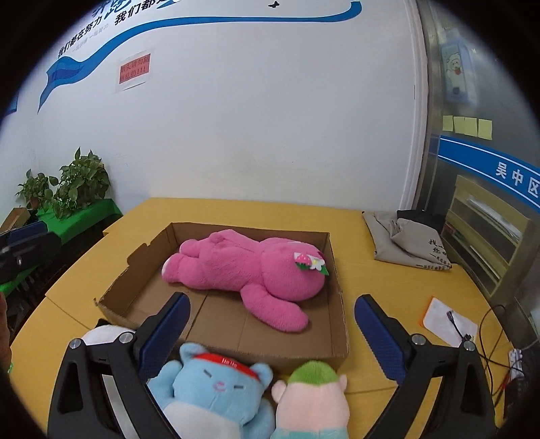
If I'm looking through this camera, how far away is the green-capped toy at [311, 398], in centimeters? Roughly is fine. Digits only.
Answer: 18
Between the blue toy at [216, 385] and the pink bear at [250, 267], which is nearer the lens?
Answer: blue toy
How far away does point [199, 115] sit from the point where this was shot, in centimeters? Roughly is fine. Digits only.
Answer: 79
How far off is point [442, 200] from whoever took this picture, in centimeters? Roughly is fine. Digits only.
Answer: 72
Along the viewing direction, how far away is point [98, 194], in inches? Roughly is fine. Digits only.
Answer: 36
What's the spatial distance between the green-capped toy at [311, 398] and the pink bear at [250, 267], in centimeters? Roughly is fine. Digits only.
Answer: 27
